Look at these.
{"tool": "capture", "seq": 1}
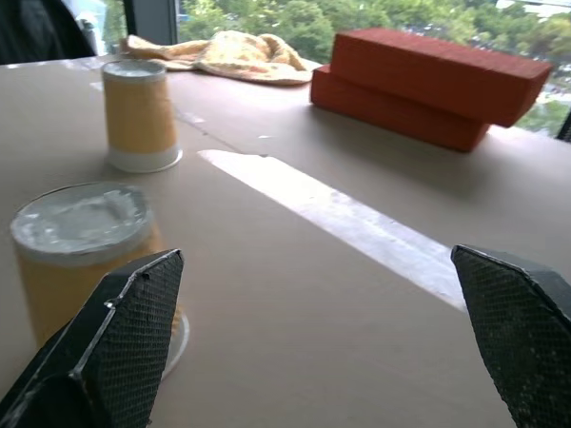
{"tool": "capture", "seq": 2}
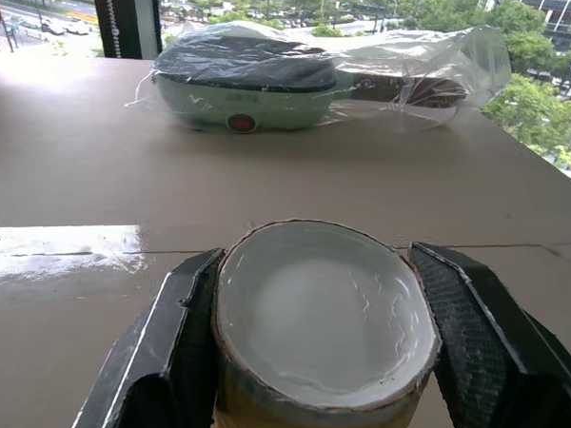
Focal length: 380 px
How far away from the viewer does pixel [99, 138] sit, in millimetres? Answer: 327mm
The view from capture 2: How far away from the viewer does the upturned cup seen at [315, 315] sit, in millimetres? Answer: 82mm
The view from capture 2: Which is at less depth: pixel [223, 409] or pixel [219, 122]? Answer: pixel [223, 409]
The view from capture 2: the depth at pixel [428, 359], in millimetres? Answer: 74mm
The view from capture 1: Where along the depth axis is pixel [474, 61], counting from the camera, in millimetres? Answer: 409mm
